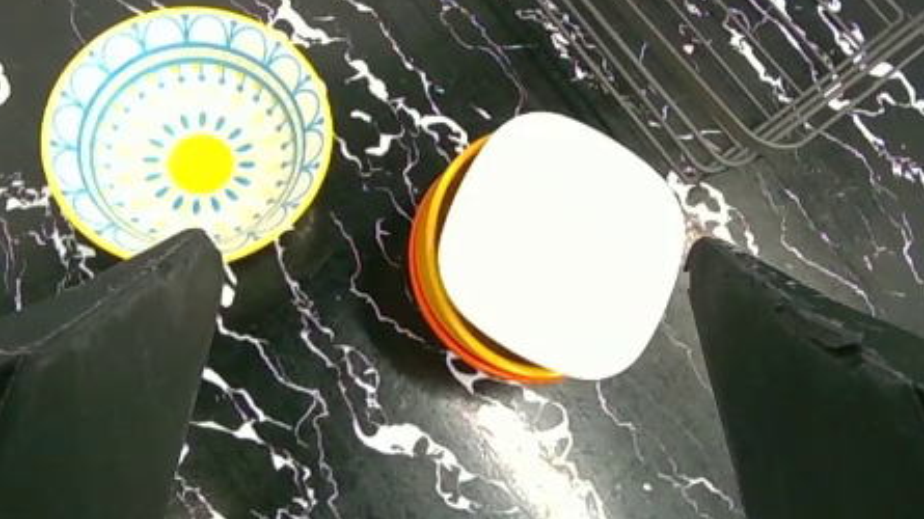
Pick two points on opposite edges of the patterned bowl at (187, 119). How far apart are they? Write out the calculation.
Real span ~ 12.2 cm
Edge pixels: (42, 127), (330, 138)
Apparent span = sqrt((330 - 42)**2 + (138 - 127)**2) = 288 px
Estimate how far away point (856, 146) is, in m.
0.506
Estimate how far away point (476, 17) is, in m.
0.485
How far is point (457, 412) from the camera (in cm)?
40.1
